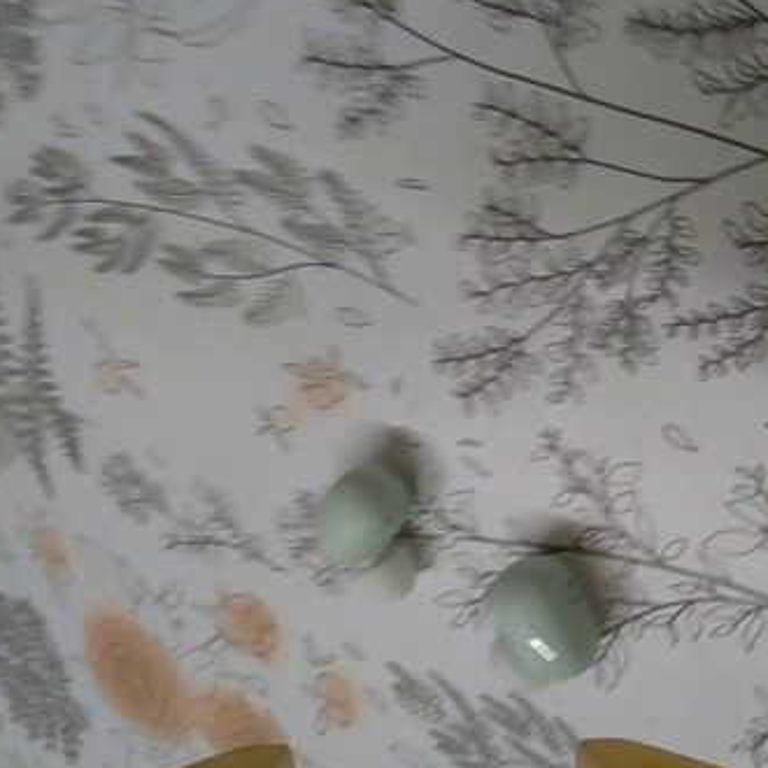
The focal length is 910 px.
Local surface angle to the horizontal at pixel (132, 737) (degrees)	0
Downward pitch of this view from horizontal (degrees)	50
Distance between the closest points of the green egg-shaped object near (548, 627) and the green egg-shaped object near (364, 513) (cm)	2.1
